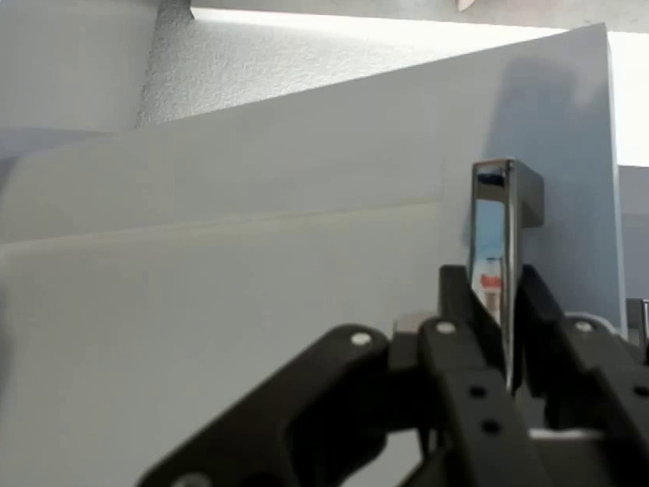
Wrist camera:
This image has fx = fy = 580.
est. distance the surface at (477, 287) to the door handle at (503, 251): 0.5 inches.
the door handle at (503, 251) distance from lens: 5.8 inches.
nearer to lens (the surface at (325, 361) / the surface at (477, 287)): The surface at (325, 361).
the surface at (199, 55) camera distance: 30.9 inches.
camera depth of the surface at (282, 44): 30.8 inches.
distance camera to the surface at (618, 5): 29.1 inches.
